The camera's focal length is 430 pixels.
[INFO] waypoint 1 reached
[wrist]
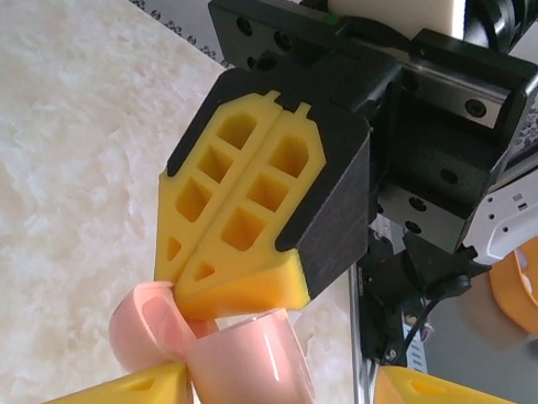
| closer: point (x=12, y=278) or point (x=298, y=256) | point (x=298, y=256) |
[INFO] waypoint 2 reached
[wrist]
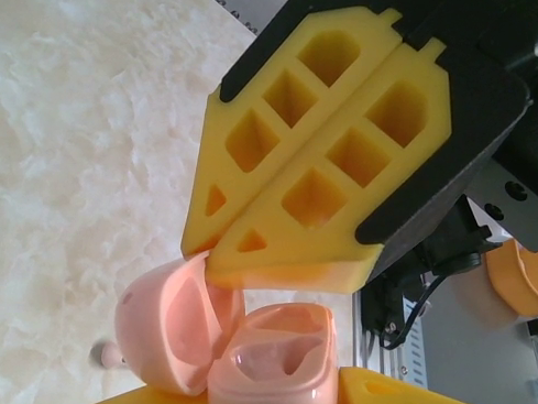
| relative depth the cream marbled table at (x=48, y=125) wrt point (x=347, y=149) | 24.1cm |
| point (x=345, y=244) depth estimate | 8.2cm |
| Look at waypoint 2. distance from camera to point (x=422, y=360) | 52.2cm |
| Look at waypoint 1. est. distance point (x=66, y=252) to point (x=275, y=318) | 29.0cm |
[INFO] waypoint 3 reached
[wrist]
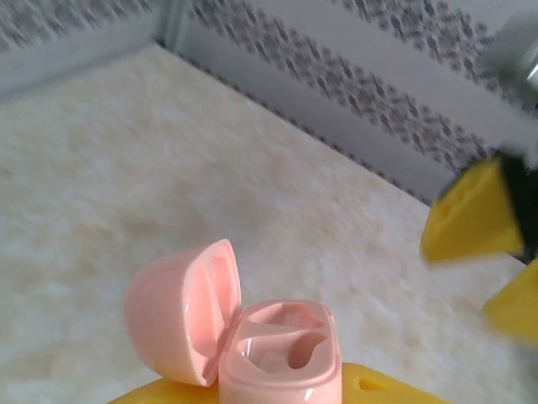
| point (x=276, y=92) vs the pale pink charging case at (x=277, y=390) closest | the pale pink charging case at (x=277, y=390) |
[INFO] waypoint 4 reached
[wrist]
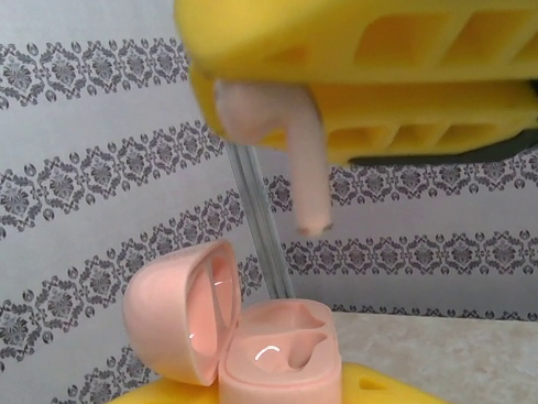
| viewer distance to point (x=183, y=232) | 70.0cm |
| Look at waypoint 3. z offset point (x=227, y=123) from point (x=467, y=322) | 12.4cm |
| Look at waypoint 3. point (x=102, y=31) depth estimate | 64.7cm |
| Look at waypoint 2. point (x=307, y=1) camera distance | 9.3cm |
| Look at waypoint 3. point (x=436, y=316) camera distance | 49.8cm |
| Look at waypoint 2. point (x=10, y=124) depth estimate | 31.1cm |
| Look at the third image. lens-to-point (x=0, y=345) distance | 31.8cm |
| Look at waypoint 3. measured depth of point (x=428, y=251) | 24.1cm |
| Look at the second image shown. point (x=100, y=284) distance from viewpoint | 30.1cm |
